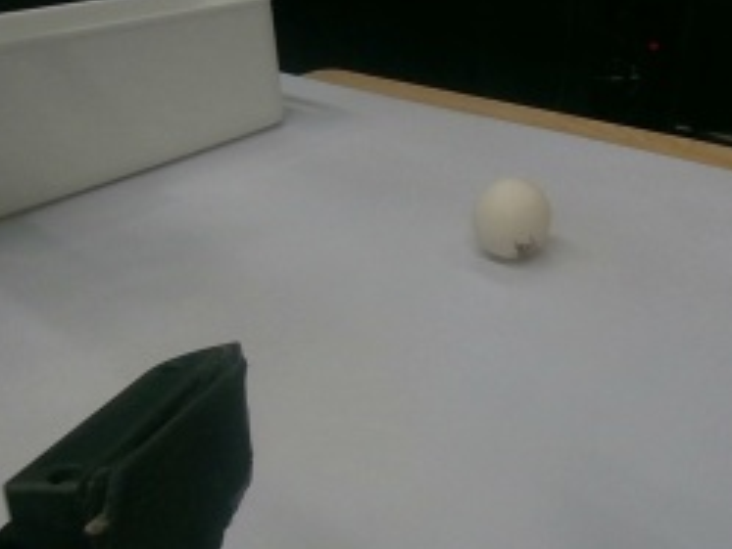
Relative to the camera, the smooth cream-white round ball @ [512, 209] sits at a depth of 12.1 inches.
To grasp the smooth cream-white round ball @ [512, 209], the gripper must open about 1.4 inches.
